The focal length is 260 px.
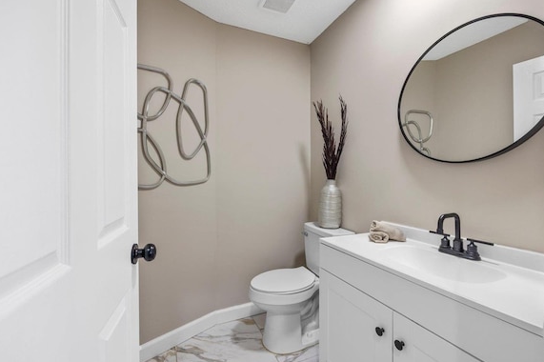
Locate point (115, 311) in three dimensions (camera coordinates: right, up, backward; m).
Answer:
(-0.38, -0.32, -0.62)

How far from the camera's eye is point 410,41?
1524 mm

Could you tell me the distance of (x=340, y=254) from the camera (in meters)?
1.32

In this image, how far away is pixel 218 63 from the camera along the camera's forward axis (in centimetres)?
212

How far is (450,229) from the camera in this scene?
1305 mm

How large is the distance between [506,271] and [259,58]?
214 centimetres

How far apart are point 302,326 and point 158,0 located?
246cm

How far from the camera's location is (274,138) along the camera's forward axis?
91.6 inches

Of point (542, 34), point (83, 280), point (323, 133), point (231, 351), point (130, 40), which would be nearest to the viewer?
point (83, 280)

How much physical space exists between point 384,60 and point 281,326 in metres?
1.88

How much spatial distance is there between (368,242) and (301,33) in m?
1.85

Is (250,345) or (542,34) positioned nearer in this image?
(542,34)

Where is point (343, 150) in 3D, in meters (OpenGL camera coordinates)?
(0.55, 0.24, -2.03)

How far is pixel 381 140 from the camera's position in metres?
1.69

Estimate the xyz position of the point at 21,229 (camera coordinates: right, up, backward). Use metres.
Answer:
(-0.28, -0.05, -0.28)

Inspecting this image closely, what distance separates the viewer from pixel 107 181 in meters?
0.58

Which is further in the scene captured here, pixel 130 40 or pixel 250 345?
pixel 250 345

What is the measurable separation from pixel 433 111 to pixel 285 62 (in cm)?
141

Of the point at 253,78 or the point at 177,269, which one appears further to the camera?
the point at 253,78

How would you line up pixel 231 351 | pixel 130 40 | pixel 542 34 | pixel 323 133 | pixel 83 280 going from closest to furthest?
pixel 83 280 < pixel 130 40 < pixel 542 34 < pixel 231 351 < pixel 323 133

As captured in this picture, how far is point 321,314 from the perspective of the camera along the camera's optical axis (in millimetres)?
1479

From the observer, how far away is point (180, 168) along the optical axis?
184 cm

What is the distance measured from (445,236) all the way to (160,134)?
5.71 feet
